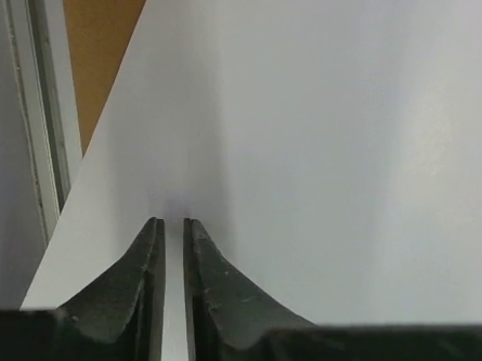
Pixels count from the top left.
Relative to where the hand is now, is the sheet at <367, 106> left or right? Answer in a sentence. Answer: Measured against the claw, the sheet lies right.
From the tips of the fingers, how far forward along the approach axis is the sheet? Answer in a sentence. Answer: Projected onto the approach axis, the distance from the fingertips to the sheet comes to 1.0 centimetres.
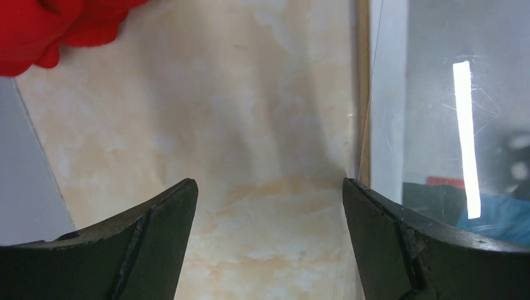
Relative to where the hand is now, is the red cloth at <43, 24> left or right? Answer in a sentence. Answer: Measured against the claw, the red cloth at <43, 24> lies left.
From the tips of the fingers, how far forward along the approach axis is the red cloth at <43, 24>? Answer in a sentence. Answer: Projected onto the approach axis, the distance from the fingertips to the red cloth at <43, 24> comes to 1.3 centimetres.
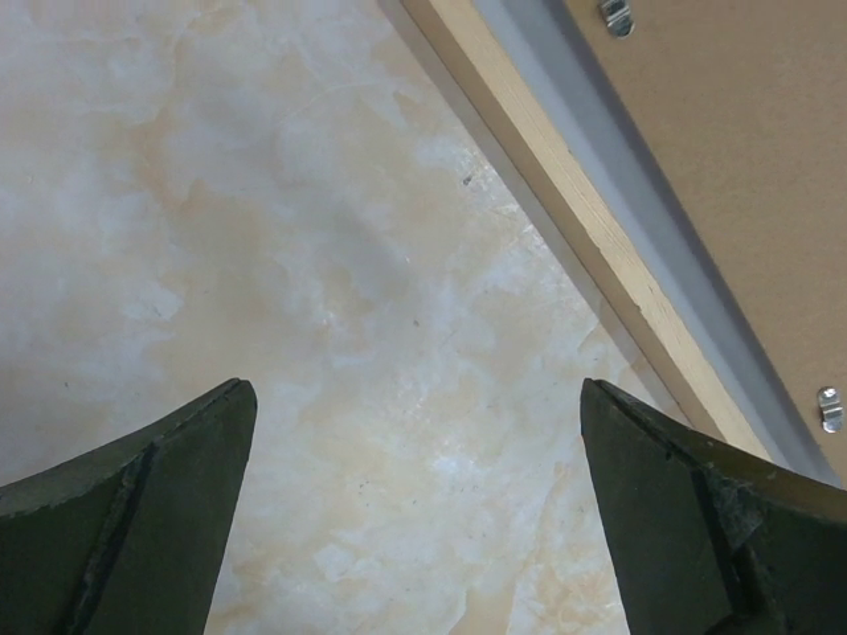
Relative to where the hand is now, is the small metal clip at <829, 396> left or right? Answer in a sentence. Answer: Measured against the claw, the small metal clip at <829, 396> lies right.
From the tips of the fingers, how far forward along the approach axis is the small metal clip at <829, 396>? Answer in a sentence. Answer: Projected onto the approach axis, the distance from the fingertips to the small metal clip at <829, 396> comes to 6.9 centimetres.
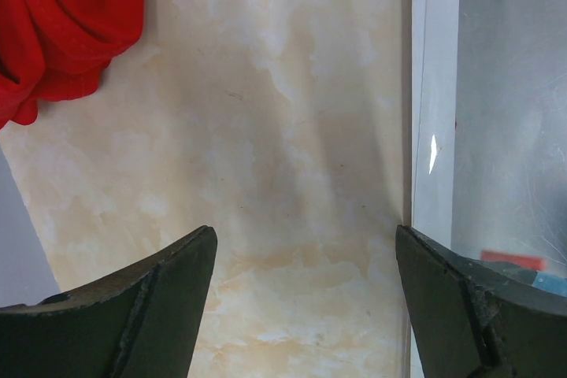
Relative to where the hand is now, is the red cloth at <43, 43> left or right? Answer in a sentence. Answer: Measured against the claw, the red cloth at <43, 43> lies left.
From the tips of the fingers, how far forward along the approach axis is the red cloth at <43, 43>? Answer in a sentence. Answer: Projected onto the approach axis, the distance from the fingertips to the red cloth at <43, 43> comes to 3.7 centimetres.
